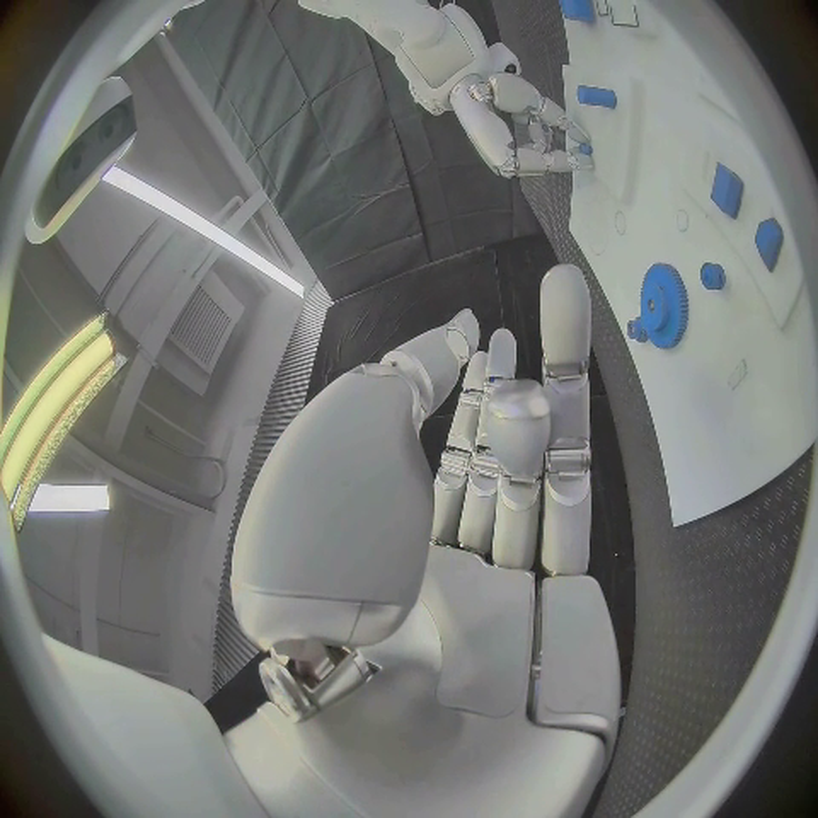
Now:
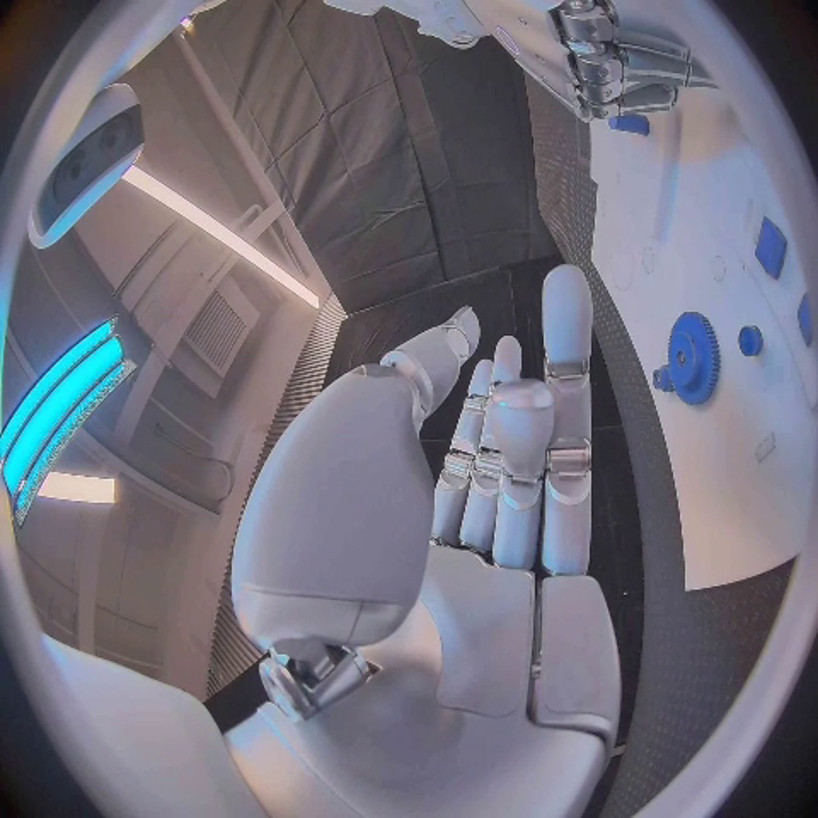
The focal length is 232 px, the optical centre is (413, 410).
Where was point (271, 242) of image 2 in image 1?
[254, 233]
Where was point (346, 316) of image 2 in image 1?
[332, 302]
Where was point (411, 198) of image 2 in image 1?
[394, 181]
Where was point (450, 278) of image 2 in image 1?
[435, 259]
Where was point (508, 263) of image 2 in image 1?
[492, 242]
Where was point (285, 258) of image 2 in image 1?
[268, 248]
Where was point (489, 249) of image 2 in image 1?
[473, 229]
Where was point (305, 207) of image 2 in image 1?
[288, 194]
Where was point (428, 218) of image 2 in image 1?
[412, 201]
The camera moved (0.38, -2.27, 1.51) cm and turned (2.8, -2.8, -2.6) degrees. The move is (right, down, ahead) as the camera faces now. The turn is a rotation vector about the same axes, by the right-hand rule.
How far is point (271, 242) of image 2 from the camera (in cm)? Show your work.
In image 1: (254, 233)
Lens distortion: too large to triangulate
Depth ~ 200.8 cm
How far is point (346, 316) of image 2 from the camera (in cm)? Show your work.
In image 1: (332, 302)
Lens distortion: too large to triangulate
Depth ~ 155.6 cm
